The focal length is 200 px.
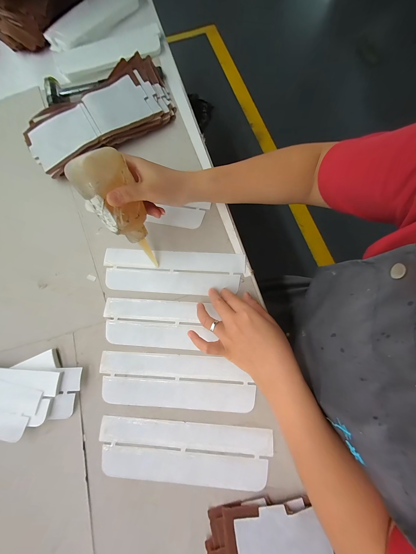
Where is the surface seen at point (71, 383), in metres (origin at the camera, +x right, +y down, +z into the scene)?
(-0.192, 0.150, 0.285)

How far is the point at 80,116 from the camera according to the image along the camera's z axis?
387mm

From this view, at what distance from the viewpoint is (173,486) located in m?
0.260

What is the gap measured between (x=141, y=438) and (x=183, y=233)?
0.995 feet

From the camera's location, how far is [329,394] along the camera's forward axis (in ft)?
0.690

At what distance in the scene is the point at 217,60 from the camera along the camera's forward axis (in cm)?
168.7

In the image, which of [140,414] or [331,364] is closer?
[331,364]

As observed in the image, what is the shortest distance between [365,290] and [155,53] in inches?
24.57

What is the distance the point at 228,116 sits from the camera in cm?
127.3

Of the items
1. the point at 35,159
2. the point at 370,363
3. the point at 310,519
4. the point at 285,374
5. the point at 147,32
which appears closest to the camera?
the point at 370,363

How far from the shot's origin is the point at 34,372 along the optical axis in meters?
0.285

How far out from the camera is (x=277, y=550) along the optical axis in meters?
0.230

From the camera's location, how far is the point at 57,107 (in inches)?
15.65

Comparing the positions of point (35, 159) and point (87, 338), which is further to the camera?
point (35, 159)

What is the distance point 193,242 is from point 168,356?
0.182 m

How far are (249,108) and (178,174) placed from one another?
1.560 m

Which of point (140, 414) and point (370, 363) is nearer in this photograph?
point (370, 363)

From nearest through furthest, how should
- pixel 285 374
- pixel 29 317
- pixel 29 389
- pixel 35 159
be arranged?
1. pixel 285 374
2. pixel 29 389
3. pixel 29 317
4. pixel 35 159

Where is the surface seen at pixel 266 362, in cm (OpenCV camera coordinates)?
(6.3, 9.2, 21.9)

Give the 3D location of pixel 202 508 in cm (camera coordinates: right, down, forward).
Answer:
(-0.7, 28.9, 25.3)

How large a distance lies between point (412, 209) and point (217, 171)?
0.221 meters

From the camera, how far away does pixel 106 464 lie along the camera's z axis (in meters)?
0.267

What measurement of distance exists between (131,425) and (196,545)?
154 millimetres
